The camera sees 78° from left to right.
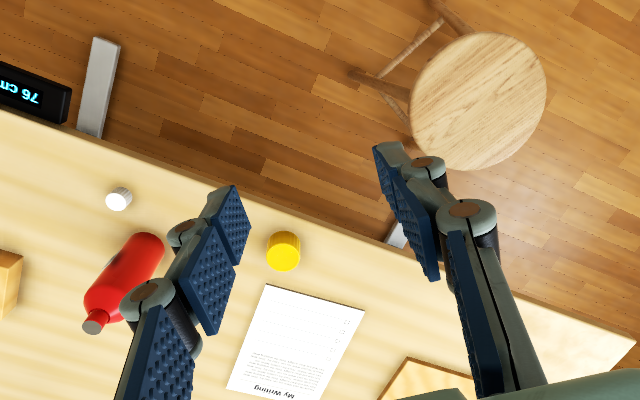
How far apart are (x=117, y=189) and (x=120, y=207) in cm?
2.5

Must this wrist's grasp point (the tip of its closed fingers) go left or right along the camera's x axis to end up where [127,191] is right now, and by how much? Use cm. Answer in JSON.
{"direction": "left", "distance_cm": 26.0}

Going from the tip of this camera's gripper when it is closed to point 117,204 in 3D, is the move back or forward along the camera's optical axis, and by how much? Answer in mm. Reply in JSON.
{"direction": "forward", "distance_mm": 361}

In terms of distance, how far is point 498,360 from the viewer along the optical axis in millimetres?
66

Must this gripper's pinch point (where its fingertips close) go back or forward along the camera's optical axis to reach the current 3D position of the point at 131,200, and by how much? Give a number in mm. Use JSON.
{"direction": "forward", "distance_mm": 382}

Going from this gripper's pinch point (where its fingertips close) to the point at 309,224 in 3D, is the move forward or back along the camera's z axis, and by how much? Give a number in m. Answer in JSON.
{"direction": "forward", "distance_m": 0.411}

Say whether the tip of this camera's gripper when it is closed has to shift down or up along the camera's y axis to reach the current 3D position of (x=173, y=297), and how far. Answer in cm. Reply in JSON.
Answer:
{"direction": "down", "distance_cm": 2.7}

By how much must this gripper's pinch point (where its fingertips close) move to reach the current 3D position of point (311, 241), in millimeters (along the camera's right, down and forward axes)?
(-8, 60, 423)

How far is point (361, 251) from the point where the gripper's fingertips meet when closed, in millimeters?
446

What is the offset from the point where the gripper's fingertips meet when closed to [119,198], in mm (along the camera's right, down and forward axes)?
(-264, -5, 357)

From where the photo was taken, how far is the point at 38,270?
0.59m

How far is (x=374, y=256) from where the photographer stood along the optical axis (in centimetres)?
60.9

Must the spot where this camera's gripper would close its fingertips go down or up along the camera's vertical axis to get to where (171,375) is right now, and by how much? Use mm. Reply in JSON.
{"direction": "down", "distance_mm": 42}

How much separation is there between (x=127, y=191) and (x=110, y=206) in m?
0.03

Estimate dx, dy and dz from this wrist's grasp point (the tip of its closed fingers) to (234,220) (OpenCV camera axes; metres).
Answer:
(-0.033, 0.006, 0.003)

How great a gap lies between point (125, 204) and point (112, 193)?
2.1cm

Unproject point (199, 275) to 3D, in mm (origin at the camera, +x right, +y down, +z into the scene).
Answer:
(-39, 24, 127)

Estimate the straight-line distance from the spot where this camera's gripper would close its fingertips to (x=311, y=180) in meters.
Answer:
1.20

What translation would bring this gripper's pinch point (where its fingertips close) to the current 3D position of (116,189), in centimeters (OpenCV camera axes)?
(-27.1, -1.7, 36.4)

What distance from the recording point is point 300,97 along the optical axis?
4.101 ft
